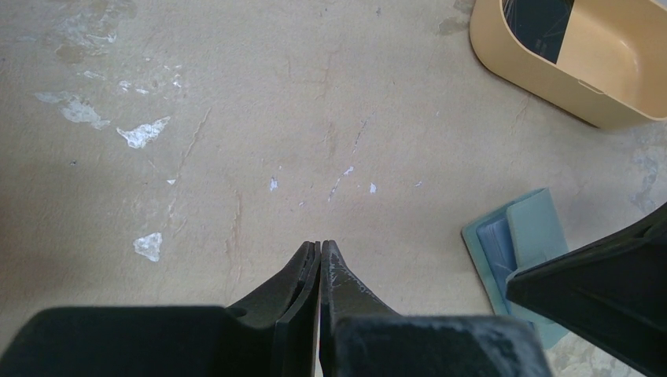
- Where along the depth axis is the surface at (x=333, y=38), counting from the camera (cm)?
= 24.7
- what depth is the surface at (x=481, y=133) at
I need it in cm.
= 27.4
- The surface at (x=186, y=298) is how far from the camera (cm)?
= 21.0
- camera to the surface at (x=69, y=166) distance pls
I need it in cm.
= 19.9
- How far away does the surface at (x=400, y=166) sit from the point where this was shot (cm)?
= 25.3
